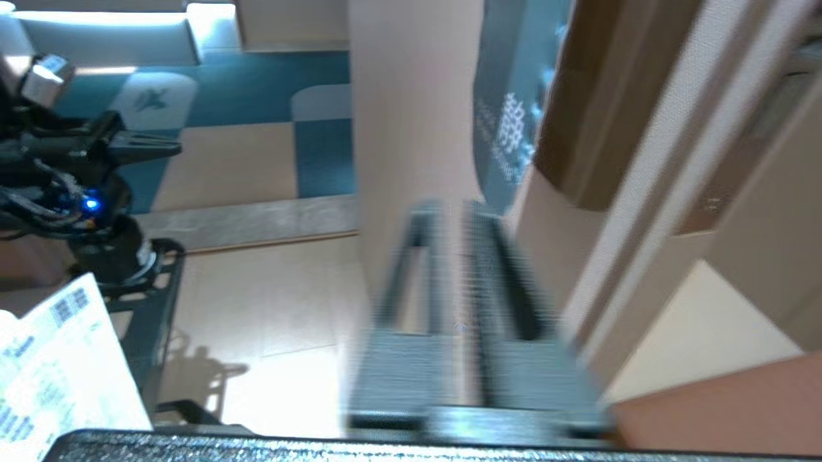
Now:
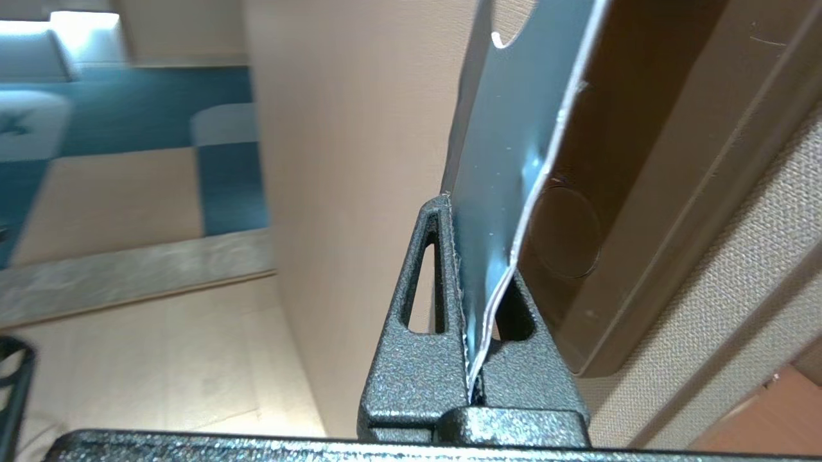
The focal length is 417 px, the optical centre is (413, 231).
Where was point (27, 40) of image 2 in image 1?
[168, 29]
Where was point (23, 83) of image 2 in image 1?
[162, 66]
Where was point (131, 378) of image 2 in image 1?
[236, 308]
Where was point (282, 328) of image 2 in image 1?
[360, 281]
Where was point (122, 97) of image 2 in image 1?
[236, 78]
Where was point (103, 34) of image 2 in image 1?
[224, 23]
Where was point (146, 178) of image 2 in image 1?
[253, 147]
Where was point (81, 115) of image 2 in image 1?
[204, 92]
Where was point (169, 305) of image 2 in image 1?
[268, 252]
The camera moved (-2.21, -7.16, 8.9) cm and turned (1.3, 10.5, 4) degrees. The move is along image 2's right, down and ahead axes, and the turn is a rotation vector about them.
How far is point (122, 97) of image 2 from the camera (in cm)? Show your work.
Match in image 1: (236, 78)
Lens distortion: small
With the camera's turn undone = (236, 78) rotated by (-1.3, -10.5, -4) degrees = (128, 90)
Disparity in y = 90 - 97 = -7 px, too small to triangulate
Depth ~ 233.2 cm
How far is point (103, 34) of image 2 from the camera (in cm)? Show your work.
Match in image 1: (224, 23)
Lens distortion: small
With the camera's turn undone = (224, 23) rotated by (-1.3, -10.5, -4) degrees = (109, 30)
Disparity in x = 109 - 103 = 6 px, too small to triangulate
Depth ~ 250.4 cm
